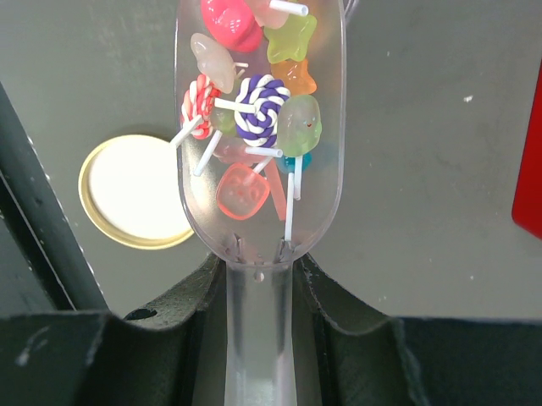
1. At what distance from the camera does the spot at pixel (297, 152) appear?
11.5cm
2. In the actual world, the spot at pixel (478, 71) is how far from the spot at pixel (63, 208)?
30.6cm
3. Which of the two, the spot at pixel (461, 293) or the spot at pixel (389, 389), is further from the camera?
the spot at pixel (461, 293)
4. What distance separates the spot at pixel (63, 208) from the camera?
23.6cm
